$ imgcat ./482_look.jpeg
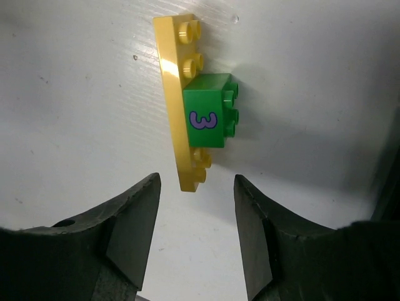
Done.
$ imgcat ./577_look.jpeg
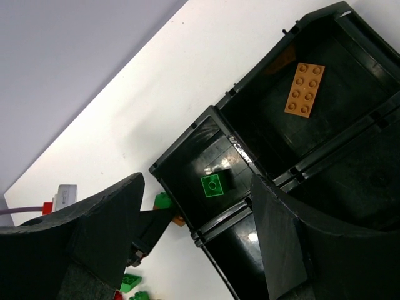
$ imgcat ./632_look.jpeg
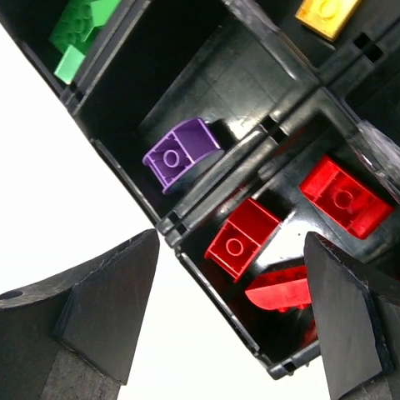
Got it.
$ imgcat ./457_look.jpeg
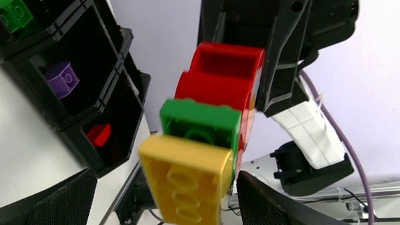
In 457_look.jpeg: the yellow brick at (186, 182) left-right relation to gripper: right
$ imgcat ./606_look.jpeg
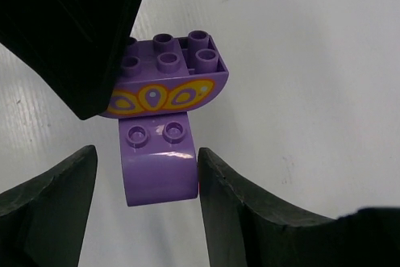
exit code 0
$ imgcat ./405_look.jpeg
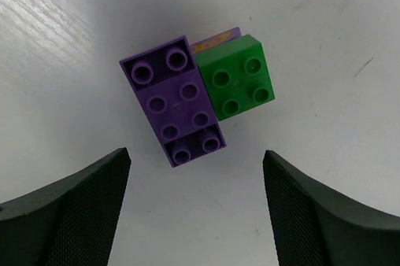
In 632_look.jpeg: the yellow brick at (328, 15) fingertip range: 18 centimetres
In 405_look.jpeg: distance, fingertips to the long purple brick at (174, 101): 3 centimetres
